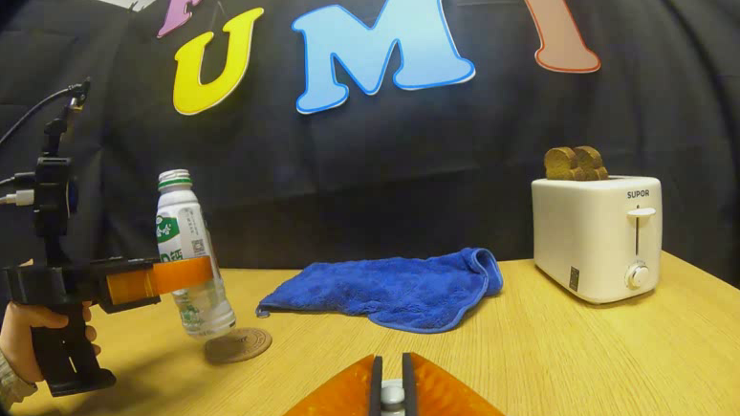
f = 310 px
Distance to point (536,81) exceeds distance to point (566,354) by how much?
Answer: About 0.299 metres.
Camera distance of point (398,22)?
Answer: About 0.555 metres.
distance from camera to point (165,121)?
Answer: About 0.724 metres.
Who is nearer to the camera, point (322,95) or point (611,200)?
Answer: Point (611,200).
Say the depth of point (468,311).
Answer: About 0.367 metres.
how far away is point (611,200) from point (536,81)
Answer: About 0.369 metres.
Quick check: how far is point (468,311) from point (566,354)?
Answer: About 0.161 metres.
